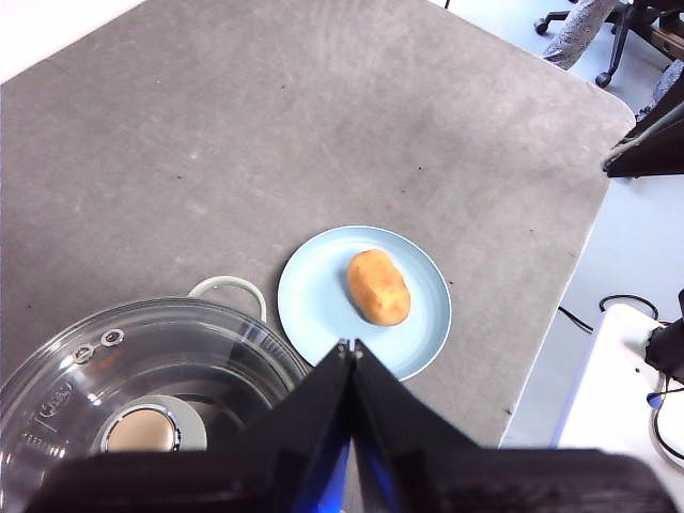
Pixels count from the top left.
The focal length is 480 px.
Is it wrong to say the lid at (172,373) isn't to the right of the potato at (381,294)?
Answer:
no
If the image is revealed gradually from the bottom up, which of the potato at (381,294) or the lid at (172,373) appears first?
Answer:
the lid
If this photo were rotated 90 degrees counterclockwise, would the lid at (172,373) end up nearer the top or bottom?
Answer:
bottom
